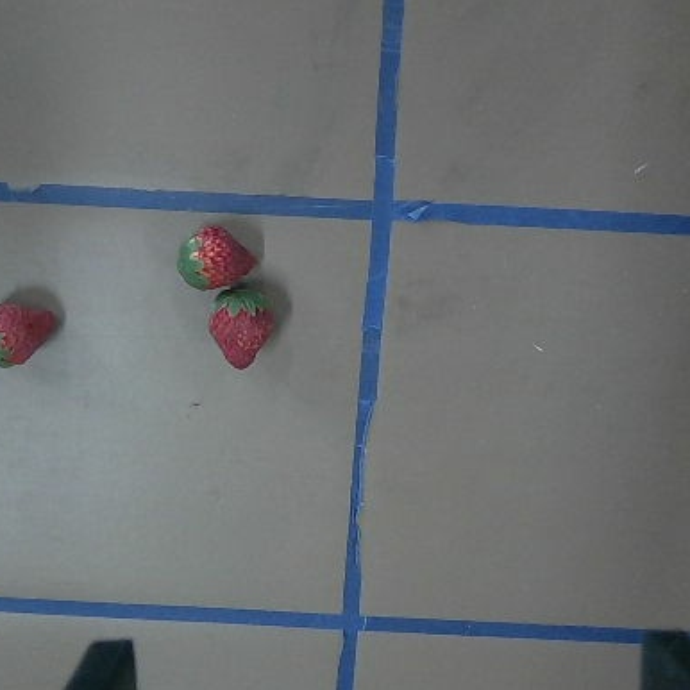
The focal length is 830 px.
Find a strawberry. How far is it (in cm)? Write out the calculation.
Location: (240, 317)
Edges: (241, 290), (241, 369)
Size in the image = 369 - 290 = 79 px
Actual size ≈ 3.9 cm
Distance = focal length · actual size / size in the image = 830 · 3.9 / 79 = 41.0 cm
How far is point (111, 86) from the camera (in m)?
0.405
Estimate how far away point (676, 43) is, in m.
0.397
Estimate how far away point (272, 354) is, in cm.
44.1
